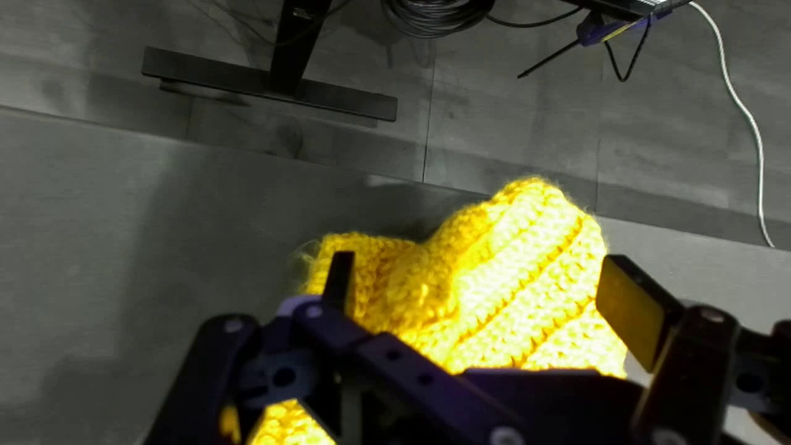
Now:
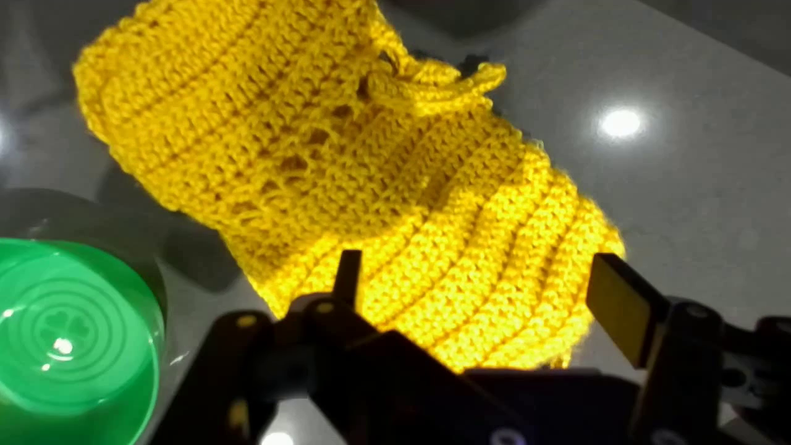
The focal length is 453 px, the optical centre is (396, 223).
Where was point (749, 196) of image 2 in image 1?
hidden
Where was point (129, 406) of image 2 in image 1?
out of view
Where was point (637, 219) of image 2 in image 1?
hidden
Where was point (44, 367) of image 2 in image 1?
out of view
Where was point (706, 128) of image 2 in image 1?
hidden
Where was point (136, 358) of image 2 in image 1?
out of view
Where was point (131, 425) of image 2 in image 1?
out of view
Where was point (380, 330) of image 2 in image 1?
on the gripper
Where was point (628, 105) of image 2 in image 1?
hidden
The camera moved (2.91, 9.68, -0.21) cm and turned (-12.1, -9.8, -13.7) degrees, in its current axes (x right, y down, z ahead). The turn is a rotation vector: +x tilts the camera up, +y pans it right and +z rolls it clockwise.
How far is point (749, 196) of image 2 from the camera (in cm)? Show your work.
Same point in image 1: hidden, so can't triangulate
Depth ≈ 29.1 cm
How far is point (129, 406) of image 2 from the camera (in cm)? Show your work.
Same point in image 1: out of view, so can't triangulate
Depth ≈ 23.1 cm
